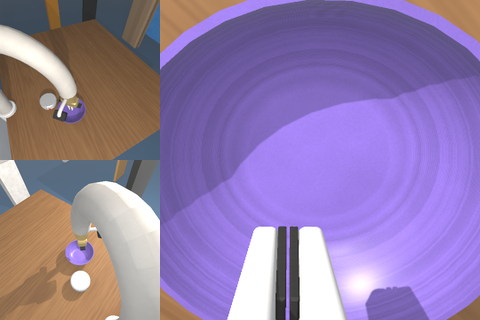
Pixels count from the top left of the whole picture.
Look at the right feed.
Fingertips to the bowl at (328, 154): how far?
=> about 7.3 cm
